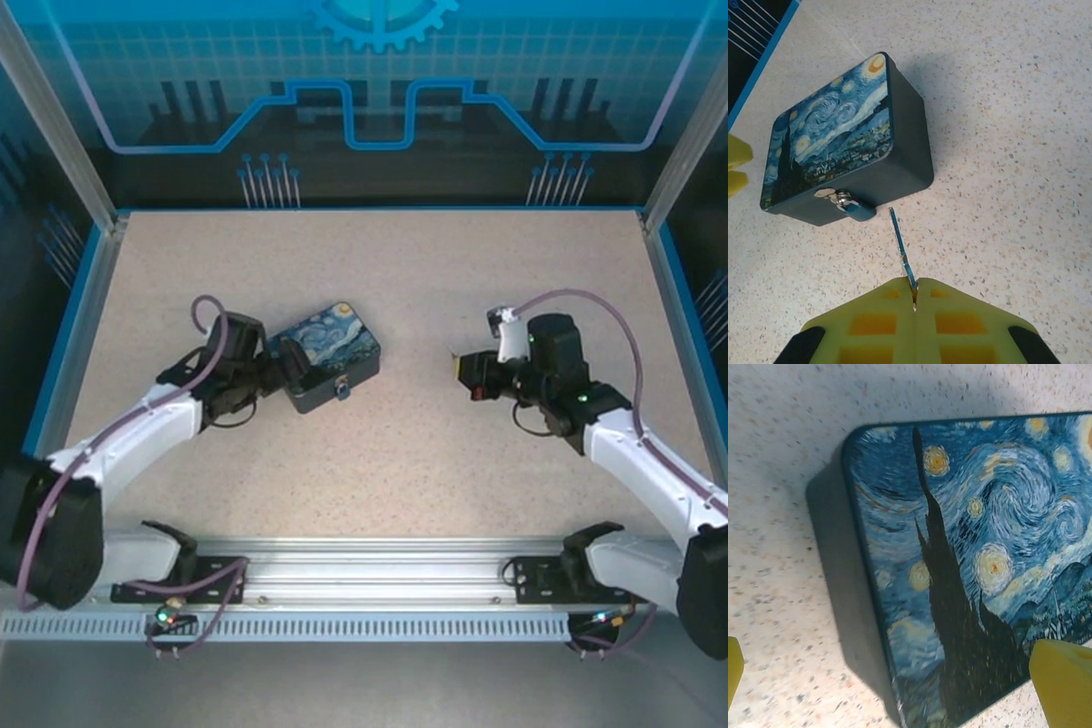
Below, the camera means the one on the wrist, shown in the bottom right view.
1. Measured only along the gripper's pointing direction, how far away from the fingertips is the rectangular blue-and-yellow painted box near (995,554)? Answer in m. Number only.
0.051
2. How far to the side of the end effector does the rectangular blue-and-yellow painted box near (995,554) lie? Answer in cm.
5.0 right
